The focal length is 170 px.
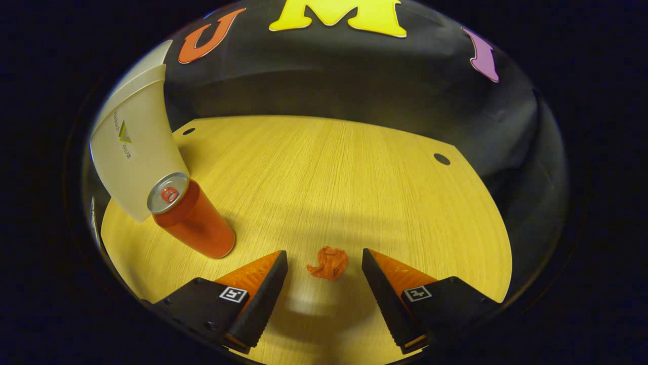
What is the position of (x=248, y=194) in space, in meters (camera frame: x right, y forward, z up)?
(-0.117, 0.228, -0.011)

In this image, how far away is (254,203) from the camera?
21.8 centimetres

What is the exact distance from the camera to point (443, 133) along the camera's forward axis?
43.5 cm

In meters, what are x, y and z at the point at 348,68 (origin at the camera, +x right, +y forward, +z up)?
(0.061, 0.318, 0.366)

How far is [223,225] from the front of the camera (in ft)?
0.48

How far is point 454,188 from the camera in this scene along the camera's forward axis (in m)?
0.28

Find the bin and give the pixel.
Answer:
[134, 157]

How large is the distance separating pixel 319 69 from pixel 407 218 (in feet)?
1.50

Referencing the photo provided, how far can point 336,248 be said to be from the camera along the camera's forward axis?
177 millimetres

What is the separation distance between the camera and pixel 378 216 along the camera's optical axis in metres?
0.22

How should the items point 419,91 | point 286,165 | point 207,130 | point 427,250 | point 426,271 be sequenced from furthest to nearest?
point 207,130 > point 419,91 > point 286,165 > point 427,250 > point 426,271

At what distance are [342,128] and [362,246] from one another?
363 millimetres

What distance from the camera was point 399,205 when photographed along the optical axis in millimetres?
238

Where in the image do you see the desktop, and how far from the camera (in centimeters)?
[354, 172], 28.6 centimeters

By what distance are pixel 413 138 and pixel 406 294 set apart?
51.3cm

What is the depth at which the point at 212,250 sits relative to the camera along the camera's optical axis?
0.422 feet

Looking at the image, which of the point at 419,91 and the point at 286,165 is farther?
the point at 419,91

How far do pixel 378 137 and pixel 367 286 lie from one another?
1.300ft
